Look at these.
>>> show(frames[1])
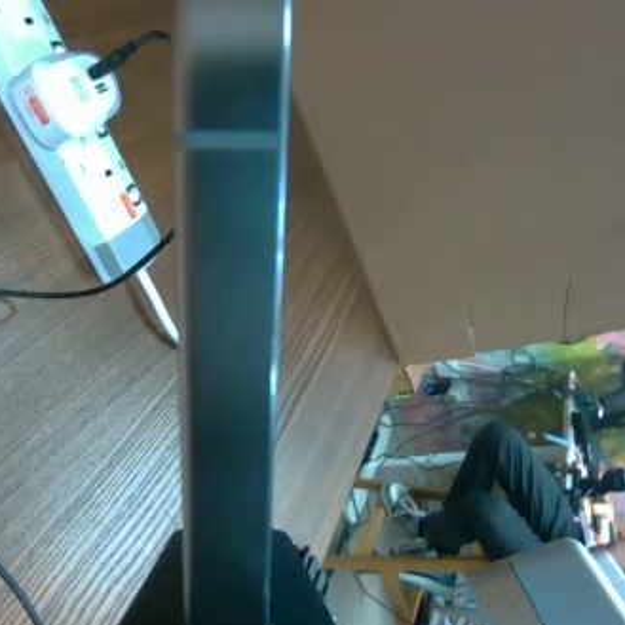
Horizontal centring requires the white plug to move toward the right.
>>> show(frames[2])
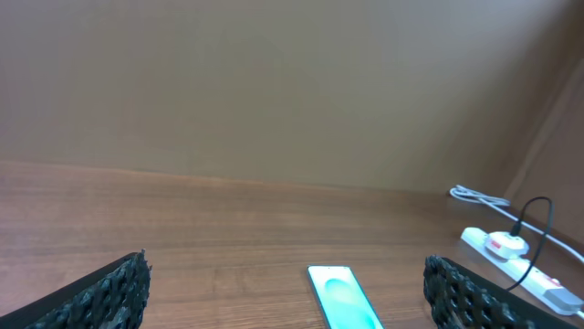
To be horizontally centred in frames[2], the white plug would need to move left.
